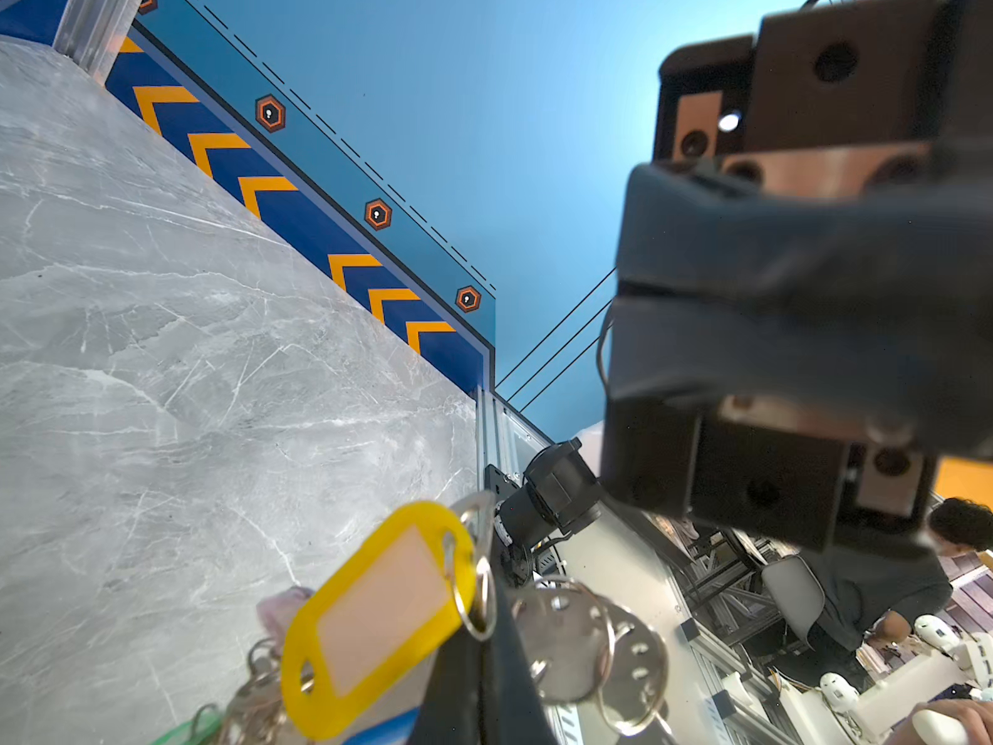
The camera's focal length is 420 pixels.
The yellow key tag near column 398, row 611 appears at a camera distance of 8.1cm.
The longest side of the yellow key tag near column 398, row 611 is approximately 5.0cm.
